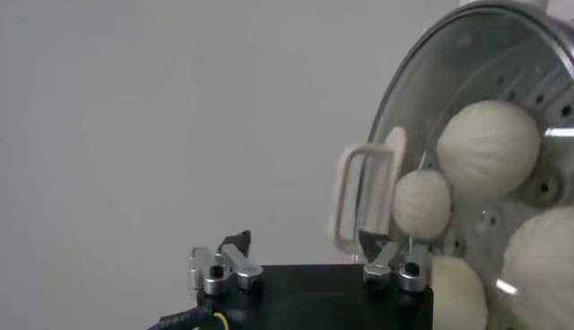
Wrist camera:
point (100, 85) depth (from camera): 52.5 cm
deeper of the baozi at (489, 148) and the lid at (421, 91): the lid
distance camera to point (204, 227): 55.1 cm
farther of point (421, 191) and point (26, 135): point (26, 135)
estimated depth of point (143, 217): 55.1 cm
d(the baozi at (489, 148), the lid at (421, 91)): 11.0 cm
